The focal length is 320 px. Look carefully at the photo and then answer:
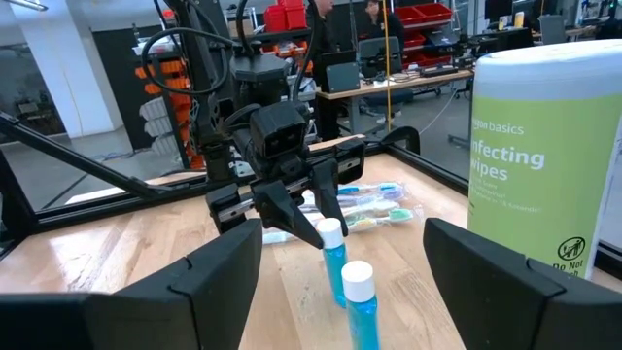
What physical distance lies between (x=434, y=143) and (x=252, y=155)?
308.5cm

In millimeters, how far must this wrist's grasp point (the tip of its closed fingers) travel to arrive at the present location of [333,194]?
214

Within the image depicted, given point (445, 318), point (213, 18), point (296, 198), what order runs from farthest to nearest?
point (213, 18), point (296, 198), point (445, 318)

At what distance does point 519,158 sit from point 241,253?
0.249 meters

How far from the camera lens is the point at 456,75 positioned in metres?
2.517

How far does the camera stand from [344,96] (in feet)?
7.949

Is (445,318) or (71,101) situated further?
(71,101)

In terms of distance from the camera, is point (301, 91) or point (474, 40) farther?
point (474, 40)

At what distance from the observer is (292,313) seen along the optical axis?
0.317m

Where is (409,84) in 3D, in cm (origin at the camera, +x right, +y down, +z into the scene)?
(74.2, -69.9, 235.3)

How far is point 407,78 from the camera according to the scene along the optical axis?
2507mm

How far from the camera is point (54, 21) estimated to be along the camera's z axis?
3.962 m

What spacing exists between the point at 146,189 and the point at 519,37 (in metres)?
4.365

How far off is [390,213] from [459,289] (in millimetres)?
372

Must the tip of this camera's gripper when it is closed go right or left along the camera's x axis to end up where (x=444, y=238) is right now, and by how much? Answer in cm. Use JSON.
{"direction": "right", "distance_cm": 2.9}

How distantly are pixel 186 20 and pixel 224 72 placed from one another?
12.4 cm

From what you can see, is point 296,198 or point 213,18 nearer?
point 296,198

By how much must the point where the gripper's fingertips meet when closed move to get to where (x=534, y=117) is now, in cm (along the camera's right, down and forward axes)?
(15.4, -6.3, 12.1)

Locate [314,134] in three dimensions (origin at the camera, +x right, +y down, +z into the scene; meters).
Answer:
(0.028, -0.318, 2.347)

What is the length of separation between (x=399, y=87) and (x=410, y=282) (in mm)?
2191

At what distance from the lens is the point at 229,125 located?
387 millimetres

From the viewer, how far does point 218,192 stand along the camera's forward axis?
30.9cm

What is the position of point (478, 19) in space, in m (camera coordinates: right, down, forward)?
(2.543, -2.383, 4.722)

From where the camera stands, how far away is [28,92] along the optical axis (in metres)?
4.289

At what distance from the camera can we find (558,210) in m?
0.249

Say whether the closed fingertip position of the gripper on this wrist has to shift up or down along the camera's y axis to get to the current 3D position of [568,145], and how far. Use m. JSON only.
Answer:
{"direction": "up", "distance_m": 0.042}

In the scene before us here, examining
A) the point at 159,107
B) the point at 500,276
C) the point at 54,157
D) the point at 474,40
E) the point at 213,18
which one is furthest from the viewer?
the point at 474,40
